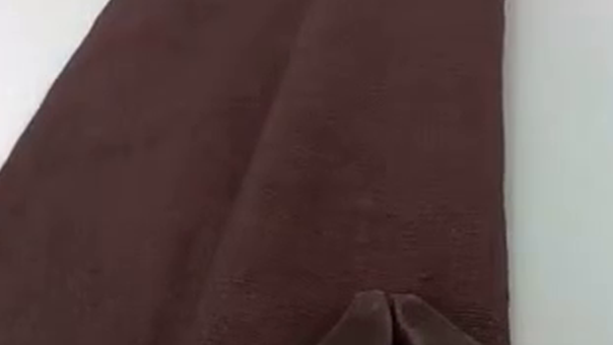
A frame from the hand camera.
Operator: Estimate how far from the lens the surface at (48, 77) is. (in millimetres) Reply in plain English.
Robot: The distance between the lens and the surface at (48, 77) is 175 mm.
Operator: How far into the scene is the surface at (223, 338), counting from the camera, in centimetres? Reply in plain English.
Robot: From where the picture was taken, the surface at (223, 338) is about 13.2 cm away.
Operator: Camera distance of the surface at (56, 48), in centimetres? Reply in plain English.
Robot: From the viewpoint of this photo, the surface at (56, 48) is 17.8 cm away.
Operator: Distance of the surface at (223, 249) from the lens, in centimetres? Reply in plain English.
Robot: The surface at (223, 249) lies at roughly 14.3 cm from the camera.
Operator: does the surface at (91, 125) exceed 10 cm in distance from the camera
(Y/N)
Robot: Y.
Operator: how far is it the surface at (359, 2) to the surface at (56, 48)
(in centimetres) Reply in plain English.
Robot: The Euclidean distance from the surface at (359, 2) to the surface at (56, 48) measures 8.3 cm.
